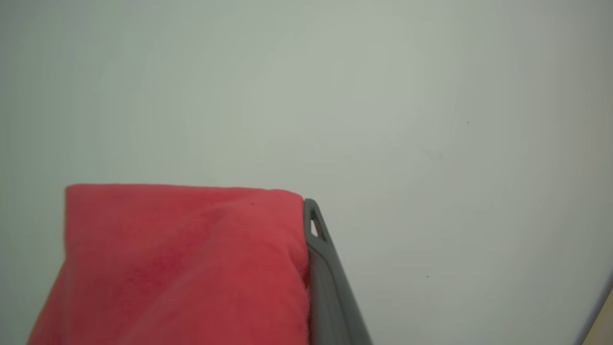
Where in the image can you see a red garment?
(182, 263)

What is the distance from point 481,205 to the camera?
1.760 feet

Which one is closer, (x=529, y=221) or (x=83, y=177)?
(x=83, y=177)

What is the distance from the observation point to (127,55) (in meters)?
0.39

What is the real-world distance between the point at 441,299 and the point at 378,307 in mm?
166

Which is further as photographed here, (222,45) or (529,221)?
(529,221)

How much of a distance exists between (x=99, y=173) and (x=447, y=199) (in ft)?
2.31

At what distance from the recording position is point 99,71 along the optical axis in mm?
385

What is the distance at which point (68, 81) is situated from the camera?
37.9 centimetres

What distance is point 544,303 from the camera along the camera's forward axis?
0.62 m

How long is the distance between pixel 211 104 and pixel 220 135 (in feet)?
0.19

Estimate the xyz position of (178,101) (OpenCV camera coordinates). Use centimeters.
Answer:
(-22.7, -16.0, 41.2)

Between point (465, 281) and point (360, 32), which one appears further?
point (465, 281)

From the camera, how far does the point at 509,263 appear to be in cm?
57.2

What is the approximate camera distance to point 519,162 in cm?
52.2

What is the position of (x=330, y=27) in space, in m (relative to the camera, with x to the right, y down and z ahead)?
(0.046, -0.303, 0.426)

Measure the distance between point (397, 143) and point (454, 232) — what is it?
25.6 cm

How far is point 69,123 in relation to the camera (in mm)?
390
